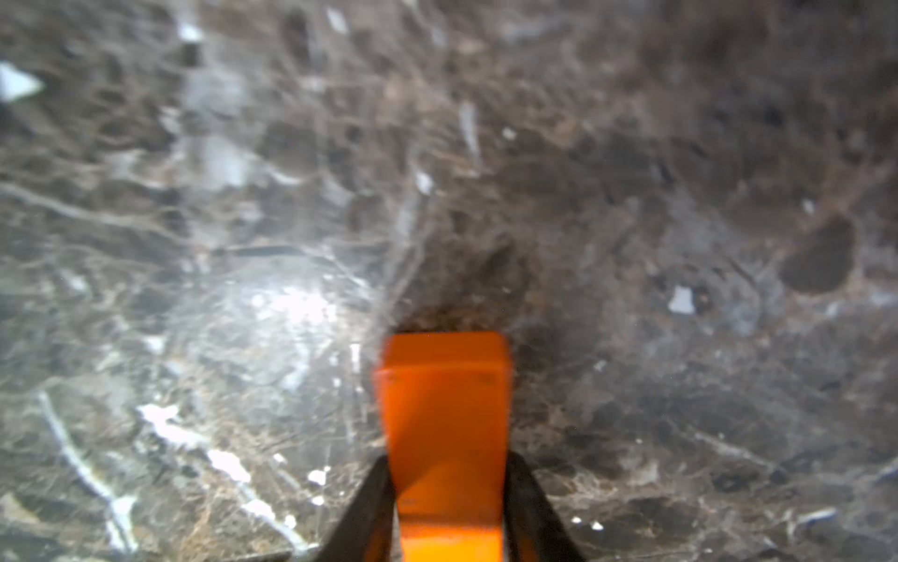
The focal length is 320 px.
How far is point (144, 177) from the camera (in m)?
0.068
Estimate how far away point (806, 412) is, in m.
0.088
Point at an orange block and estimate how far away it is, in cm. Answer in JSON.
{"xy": [444, 375], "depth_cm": 7.0}
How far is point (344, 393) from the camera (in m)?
0.088
